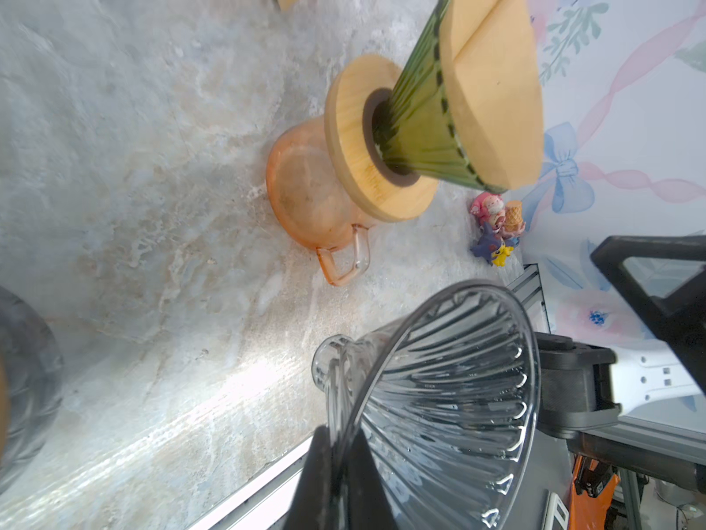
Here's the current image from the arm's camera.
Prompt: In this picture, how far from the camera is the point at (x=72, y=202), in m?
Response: The depth is 0.166 meters.

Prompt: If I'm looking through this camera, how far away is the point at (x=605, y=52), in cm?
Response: The camera is 46.6 centimeters from the point at (x=605, y=52).

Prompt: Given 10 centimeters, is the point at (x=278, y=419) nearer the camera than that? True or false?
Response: False.

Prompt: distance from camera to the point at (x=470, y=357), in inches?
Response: 5.5 inches or so.

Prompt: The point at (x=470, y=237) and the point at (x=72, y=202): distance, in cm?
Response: My estimate is 43.6 centimeters.

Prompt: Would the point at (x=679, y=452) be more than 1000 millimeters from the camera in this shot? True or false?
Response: False.

